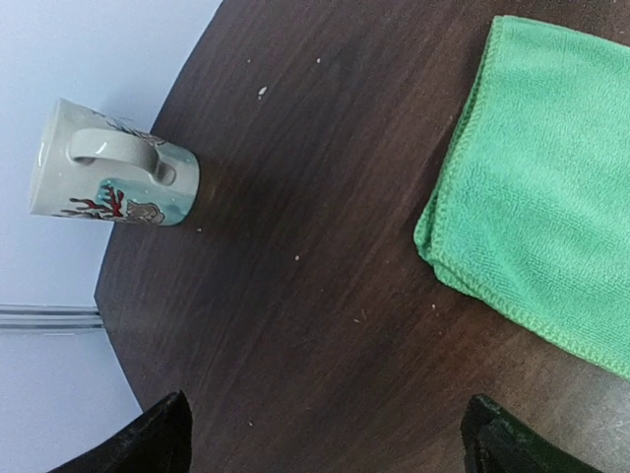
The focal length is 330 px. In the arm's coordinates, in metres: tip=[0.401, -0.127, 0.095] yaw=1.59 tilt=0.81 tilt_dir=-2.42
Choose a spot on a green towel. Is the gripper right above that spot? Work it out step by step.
Green towel: pixel (524, 227)
Where the gripper would land: (415, 369)
Offset right in the picture ≈ 0.057 m
Offset up in the picture ≈ 0.066 m
Picture right, in the arm's axes = (cos(yaw), sin(yaw)) = (cos(1.59), sin(1.59)) = (-0.019, 1.000)
Picture up, in the arm's axes = (-sin(yaw), cos(yaw)) = (-1.000, -0.019)
Move = offset right * picture right + offset up * picture up = 0.057 * (-0.019, 1.000) + 0.066 * (-1.000, -0.019) = (-0.067, 0.056) m
Goal = tip + move = (0.401, -0.127) + (-0.067, 0.056) = (0.334, -0.071) m
Distance to move = sqrt((-0.067)^2 + 0.056^2) = 0.087 m
Lined up (within 0.02 m)? 0.087 >= 0.02, so no
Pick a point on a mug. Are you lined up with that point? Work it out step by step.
Mug: pixel (101, 169)
Where the gripper would land: (415, 369)
Offset right in the picture ≈ -0.177 m
Offset up in the picture ≈ 0.121 m
Picture right, in the arm's axes = (cos(yaw), sin(yaw)) = (cos(1.59), sin(1.59)) = (-0.019, 1.000)
Picture up, in the arm's axes = (-sin(yaw), cos(yaw)) = (-1.000, -0.019)
Move = offset right * picture right + offset up * picture up = -0.177 * (-0.019, 1.000) + 0.121 * (-1.000, -0.019) = (-0.118, -0.179) m
Goal = tip + move = (0.401, -0.127) + (-0.118, -0.179) = (0.283, -0.306) m
Distance to move = sqrt((-0.118)^2 + (-0.179)^2) = 0.214 m
Lined up (within 0.02 m)? 0.214 >= 0.02, so no
